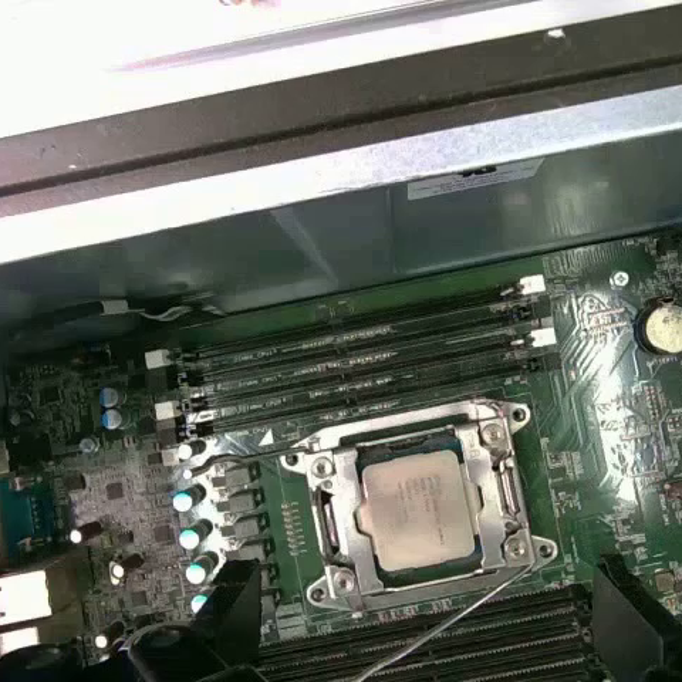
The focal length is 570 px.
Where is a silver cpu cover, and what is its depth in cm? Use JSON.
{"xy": [441, 503], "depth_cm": 22.2}
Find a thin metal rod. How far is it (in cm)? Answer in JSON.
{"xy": [449, 621], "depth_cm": 22.6}
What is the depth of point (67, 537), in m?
0.230
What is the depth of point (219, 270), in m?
0.176
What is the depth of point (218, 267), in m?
0.175
